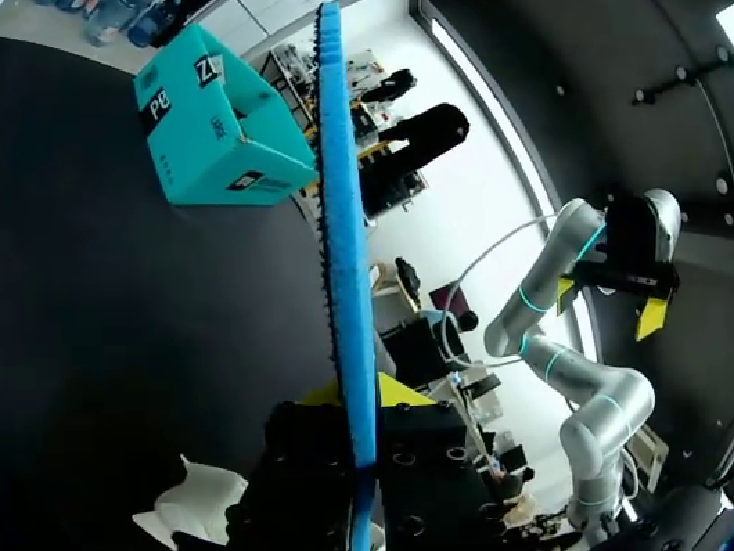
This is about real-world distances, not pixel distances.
Going straight from the spot at pixel x=547, y=43 to the spot at pixel x=176, y=414 covers 3.58 m.
The distance from the camera to the spot at pixel x=377, y=240 is 3.25 m.
Between the spot at pixel x=303, y=28 and the spot at pixel x=176, y=414, the more distant from the lens is the spot at pixel x=303, y=28.
Depth comparison of the spot at pixel x=345, y=18 and the spot at pixel x=547, y=43: the farther is the spot at pixel x=345, y=18.
